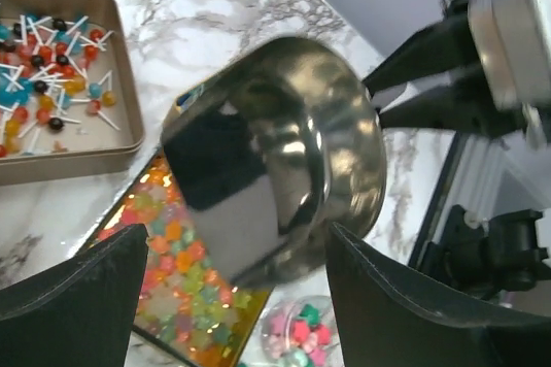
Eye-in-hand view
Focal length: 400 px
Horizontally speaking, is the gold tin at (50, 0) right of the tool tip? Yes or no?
no
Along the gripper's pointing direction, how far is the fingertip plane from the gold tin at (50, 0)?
approx. 328 mm
